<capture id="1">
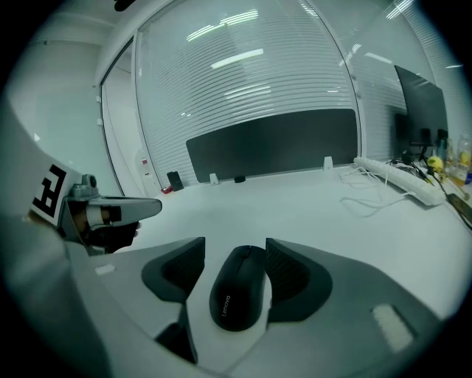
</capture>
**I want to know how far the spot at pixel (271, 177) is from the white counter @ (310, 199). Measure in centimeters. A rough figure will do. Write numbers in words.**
Twenty-two centimetres.

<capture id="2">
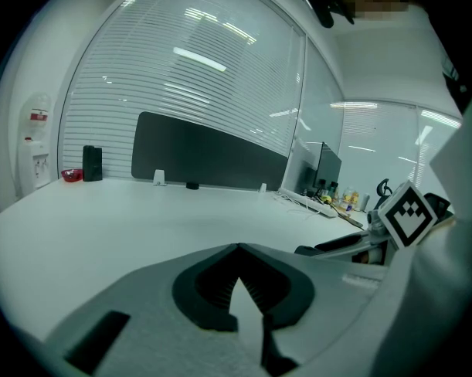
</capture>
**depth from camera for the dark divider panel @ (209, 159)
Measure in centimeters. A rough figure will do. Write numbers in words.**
Forty-six centimetres.

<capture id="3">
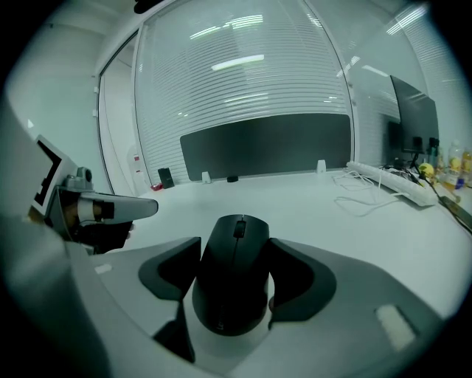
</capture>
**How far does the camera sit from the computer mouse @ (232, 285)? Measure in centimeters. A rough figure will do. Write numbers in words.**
Seven centimetres.

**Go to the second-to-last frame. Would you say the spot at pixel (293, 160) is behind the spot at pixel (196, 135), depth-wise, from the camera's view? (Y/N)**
Y.

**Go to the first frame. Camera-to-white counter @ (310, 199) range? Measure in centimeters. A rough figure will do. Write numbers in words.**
Twenty-six centimetres.

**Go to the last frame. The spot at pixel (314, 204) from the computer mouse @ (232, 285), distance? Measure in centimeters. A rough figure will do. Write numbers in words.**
Twenty-four centimetres.

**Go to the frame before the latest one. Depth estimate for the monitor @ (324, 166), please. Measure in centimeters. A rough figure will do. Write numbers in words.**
Eighty centimetres.

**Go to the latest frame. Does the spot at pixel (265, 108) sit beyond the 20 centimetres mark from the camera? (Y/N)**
Y.

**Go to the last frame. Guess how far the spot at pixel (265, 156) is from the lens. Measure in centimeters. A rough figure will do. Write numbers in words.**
Forty-five centimetres.

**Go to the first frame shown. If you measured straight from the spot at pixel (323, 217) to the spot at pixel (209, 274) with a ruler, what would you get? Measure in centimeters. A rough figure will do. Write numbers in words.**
Twenty-three centimetres.

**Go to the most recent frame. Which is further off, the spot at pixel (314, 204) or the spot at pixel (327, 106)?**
The spot at pixel (327, 106).

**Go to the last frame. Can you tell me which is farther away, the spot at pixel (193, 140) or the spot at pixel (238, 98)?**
The spot at pixel (193, 140).

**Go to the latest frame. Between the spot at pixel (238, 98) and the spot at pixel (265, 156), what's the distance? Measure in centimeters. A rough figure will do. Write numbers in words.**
Twenty-eight centimetres.

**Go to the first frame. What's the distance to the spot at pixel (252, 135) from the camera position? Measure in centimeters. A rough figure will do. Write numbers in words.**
Forty-three centimetres.

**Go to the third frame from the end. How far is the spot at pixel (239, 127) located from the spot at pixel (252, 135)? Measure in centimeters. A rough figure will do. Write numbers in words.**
Six centimetres.

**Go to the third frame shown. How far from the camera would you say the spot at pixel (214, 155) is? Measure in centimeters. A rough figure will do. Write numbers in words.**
Forty-nine centimetres.

